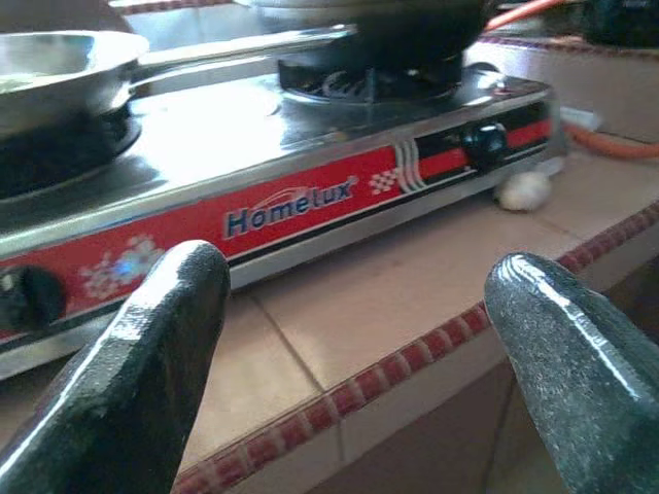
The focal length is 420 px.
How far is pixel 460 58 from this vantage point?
455 millimetres

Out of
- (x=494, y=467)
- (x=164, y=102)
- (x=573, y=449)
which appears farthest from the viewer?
(x=494, y=467)

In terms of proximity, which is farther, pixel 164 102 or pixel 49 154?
pixel 164 102

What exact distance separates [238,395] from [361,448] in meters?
0.10

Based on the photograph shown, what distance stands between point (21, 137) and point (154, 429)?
0.989 ft

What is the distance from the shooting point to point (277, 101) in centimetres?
46.7

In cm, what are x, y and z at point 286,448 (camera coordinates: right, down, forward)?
(-2.7, 11.7, 23.8)

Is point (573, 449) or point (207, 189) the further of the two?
point (207, 189)

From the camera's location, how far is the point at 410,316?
30.7cm

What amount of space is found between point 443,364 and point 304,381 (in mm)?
102

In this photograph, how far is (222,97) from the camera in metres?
0.50

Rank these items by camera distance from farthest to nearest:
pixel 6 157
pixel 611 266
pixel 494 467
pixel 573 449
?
pixel 494 467 > pixel 611 266 > pixel 6 157 > pixel 573 449

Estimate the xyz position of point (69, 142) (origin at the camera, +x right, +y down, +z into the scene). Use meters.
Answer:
(-0.196, -0.076, 0.304)

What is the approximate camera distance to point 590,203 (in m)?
0.42

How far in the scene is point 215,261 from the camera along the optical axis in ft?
0.30

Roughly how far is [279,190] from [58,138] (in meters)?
0.16

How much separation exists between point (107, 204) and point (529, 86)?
0.43 m

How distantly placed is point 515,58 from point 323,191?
519mm

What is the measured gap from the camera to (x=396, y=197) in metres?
0.35

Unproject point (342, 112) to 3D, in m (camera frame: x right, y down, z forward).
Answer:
(0.008, -0.131, 0.409)

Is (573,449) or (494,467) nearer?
(573,449)

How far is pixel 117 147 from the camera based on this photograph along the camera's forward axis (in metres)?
0.34

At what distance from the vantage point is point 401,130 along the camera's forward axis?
365mm
